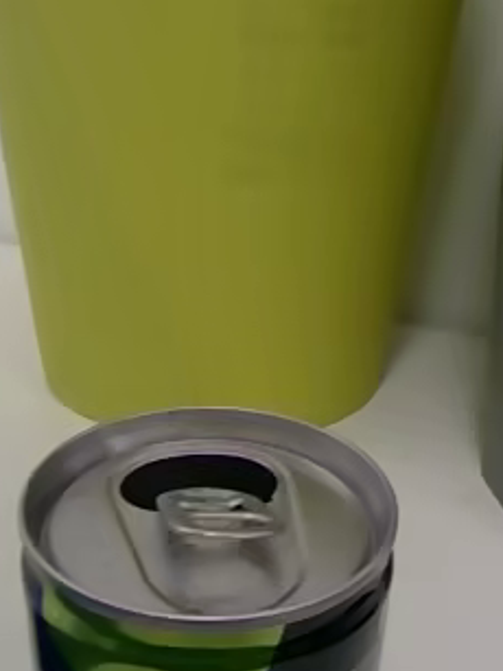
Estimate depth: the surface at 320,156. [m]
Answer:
0.295 metres from the camera.
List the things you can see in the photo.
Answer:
An opened drink can, a yellow-green container, part of a dark grayish object at the right edge, and a white surface are in view.
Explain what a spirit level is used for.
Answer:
A spirit level is used to check whether a surface is perfectly horizontal or vertical.
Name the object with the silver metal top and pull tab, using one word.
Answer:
Can
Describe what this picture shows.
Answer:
An opened metal drink can stands in front of a yellow-green container on a white surface, with part of a dark grayish object at the right edge.
